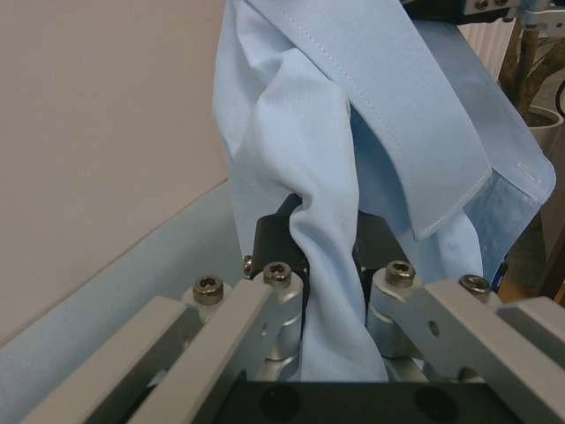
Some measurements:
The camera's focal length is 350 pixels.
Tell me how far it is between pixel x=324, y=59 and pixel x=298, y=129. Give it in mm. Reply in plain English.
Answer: ~36 millimetres
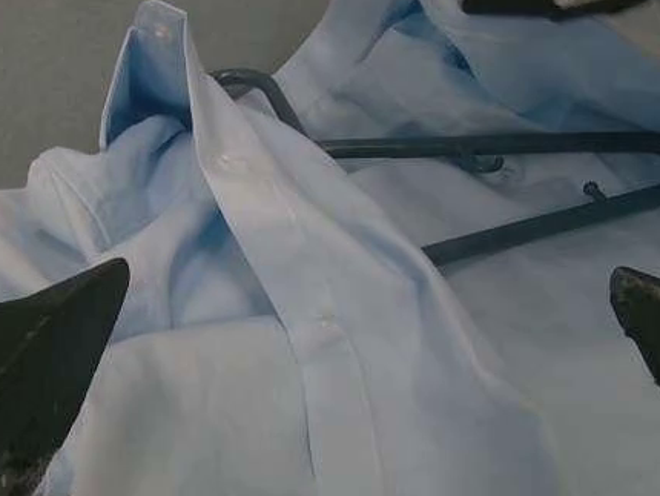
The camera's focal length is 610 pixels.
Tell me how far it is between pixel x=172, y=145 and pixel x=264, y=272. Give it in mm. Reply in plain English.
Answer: ~84 millimetres
